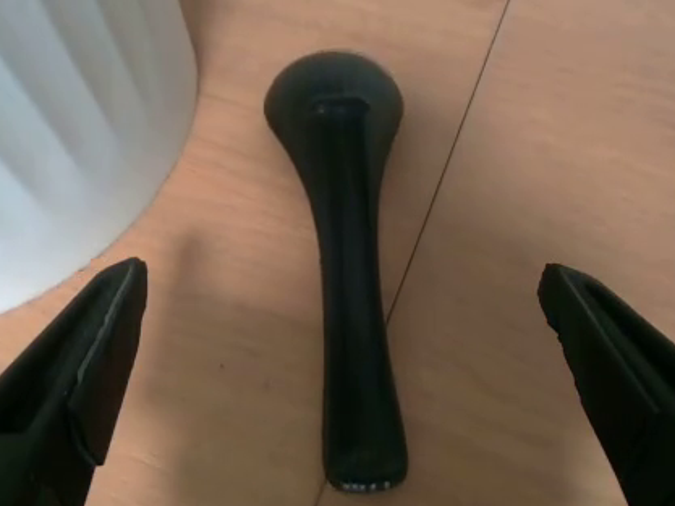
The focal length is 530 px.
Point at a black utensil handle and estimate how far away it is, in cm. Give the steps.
Position in the image: (334, 97)
Opposite edges: (332, 53), (340, 488)
Size in the image = √((340 − 332)² + (488 − 53)²) = 435 px
Actual size ≈ 13.9 cm
Distance from the camera = focal length × actual size / size in the image = 530 × 13.9 / 435 = 16.9 cm
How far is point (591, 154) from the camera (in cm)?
19.0
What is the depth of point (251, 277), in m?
0.17
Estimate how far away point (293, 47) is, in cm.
20.4
